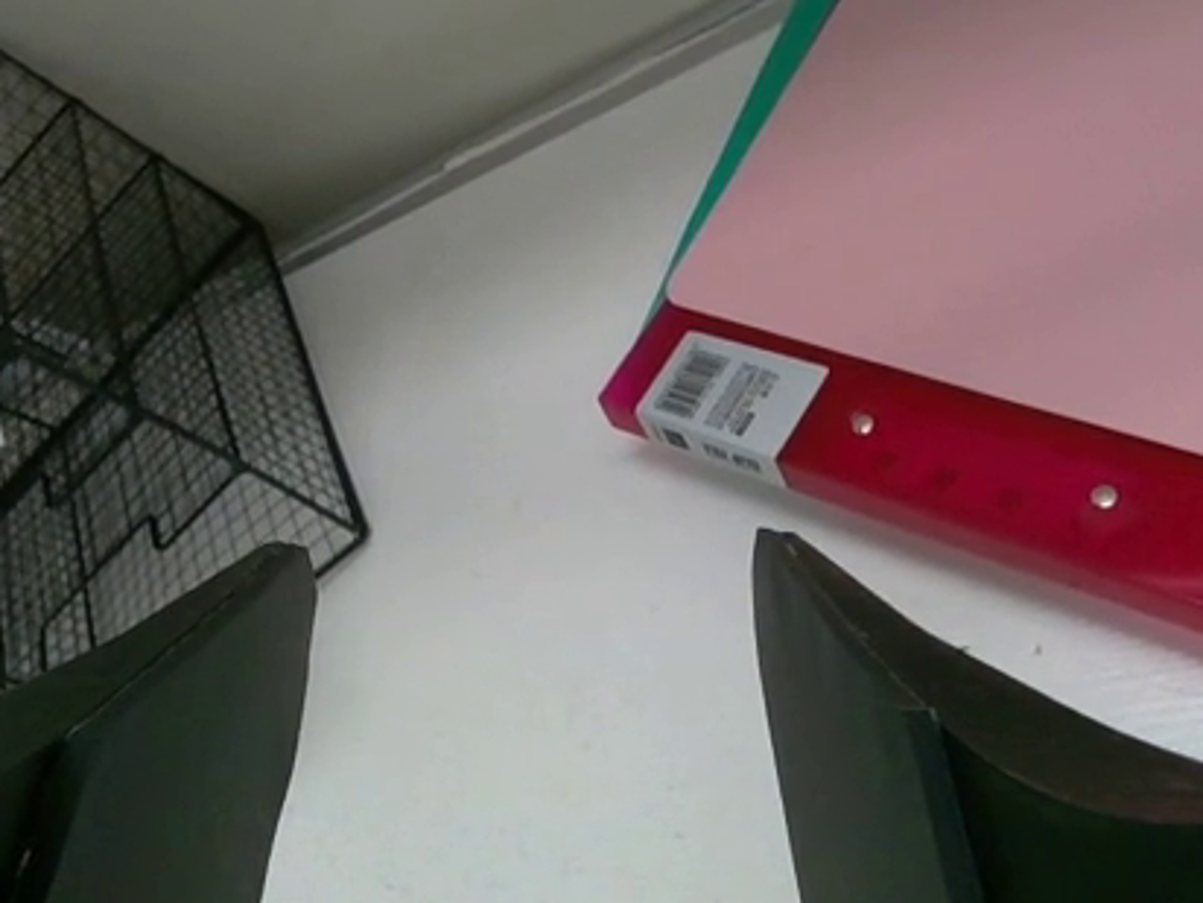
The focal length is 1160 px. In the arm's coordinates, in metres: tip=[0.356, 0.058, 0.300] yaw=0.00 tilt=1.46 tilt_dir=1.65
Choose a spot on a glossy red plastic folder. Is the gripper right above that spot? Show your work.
Glossy red plastic folder: pixel (1087, 273)
Spot straight below the gripper: (1111, 872)
Gap right in the picture ≈ 0.045 m, after correcting for the viewing angle (in raw pixels, the point is left of the landing spot)
Gap up in the picture ≈ 0.184 m
Picture right, in the arm's axes = (cos(yaw), sin(yaw)) = (cos(0.00), sin(0.00)) = (1.000, 0.000)
Picture up, in the arm's axes = (-sin(yaw), cos(yaw)) = (0.000, 1.000)
Move = gap right × picture right + gap up × picture up = 0.045 × (1.000, 0.000) + 0.184 × (0.000, 1.000) = (0.045, 0.184) m
Goal = tip + move = (0.356, 0.058) + (0.045, 0.184) = (0.401, 0.242) m
Distance to move = √(0.045² + 0.184²) = 0.189 m
Lined up (within 0.02 m)? 0.189 ≥ 0.02, so no
